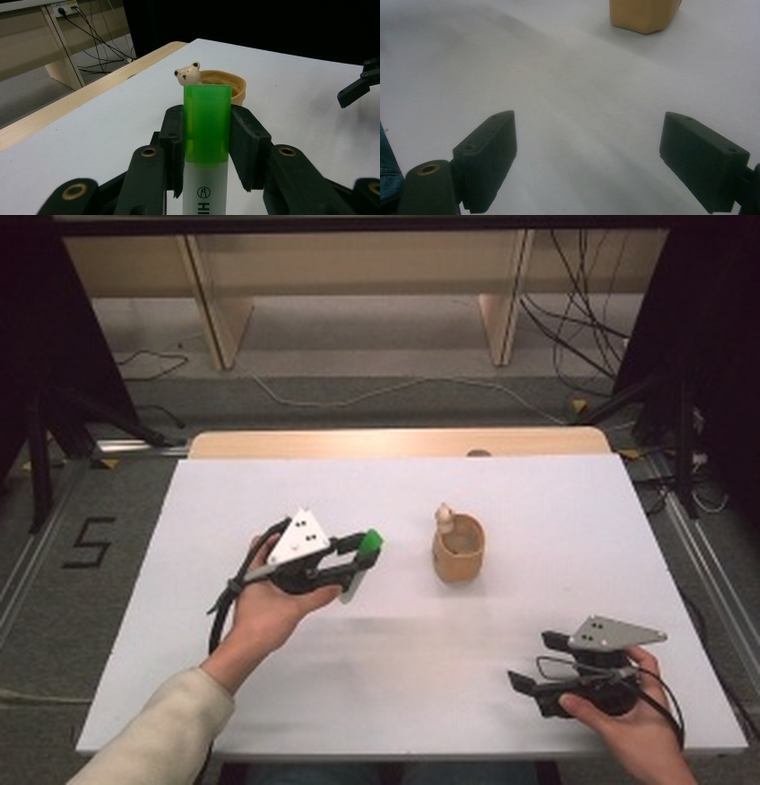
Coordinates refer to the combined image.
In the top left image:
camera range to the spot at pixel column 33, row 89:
1819 millimeters
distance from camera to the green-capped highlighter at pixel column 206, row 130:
93 millimeters
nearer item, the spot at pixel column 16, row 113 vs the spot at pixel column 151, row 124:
the spot at pixel column 151, row 124
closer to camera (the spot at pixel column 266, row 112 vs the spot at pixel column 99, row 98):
the spot at pixel column 266, row 112
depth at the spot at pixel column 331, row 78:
392 millimeters
